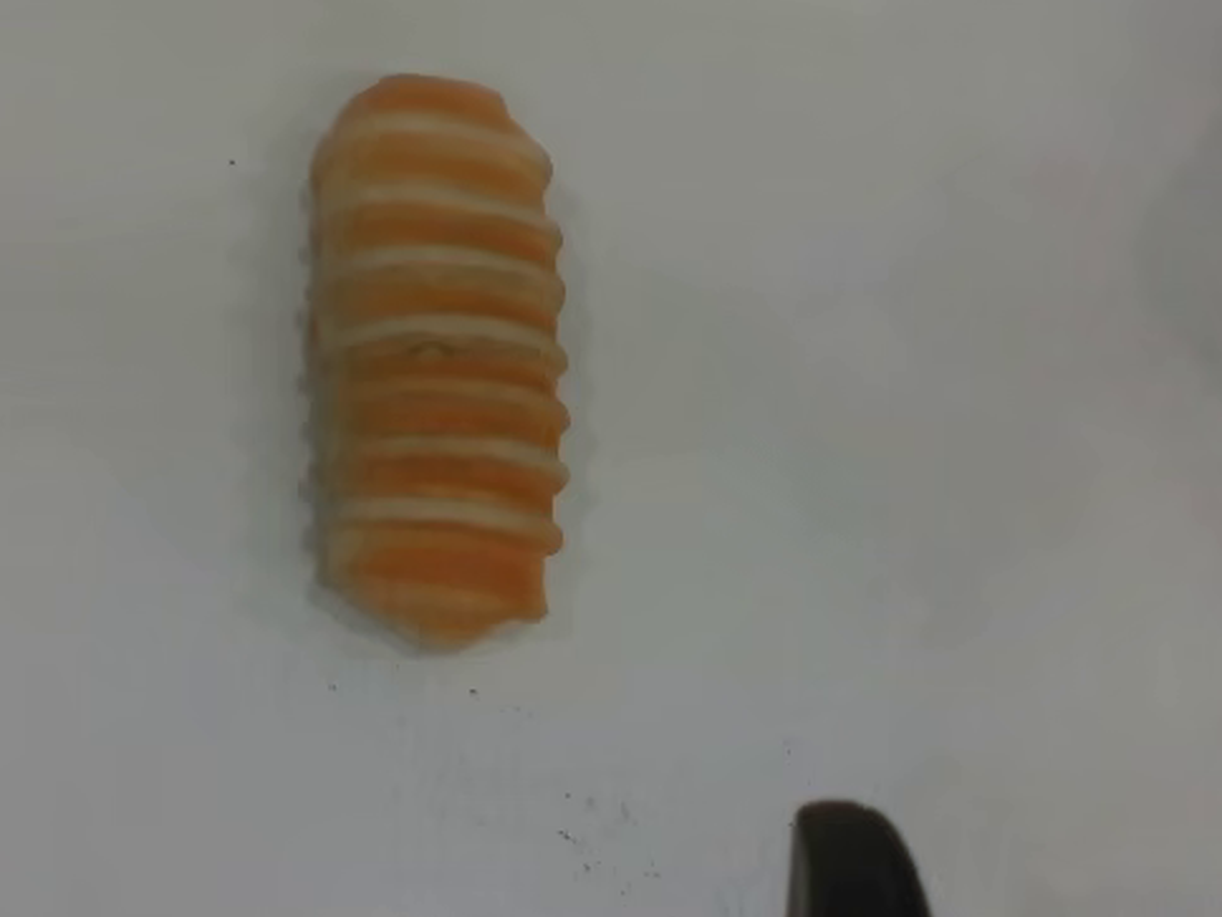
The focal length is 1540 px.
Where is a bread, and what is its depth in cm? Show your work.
Position in the image: (435, 291)
Edge pixels: (427, 78), (448, 646)
Size in the image = √((448 − 427)² + (646 − 78)²) = 568 px
Actual size ≈ 14.7 cm
Depth = focal length × actual size ÷ size in the image = 1540 × 14.7 ÷ 568 = 39.9 cm
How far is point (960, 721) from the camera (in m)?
0.413
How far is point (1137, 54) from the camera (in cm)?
48.4
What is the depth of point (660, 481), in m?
0.415
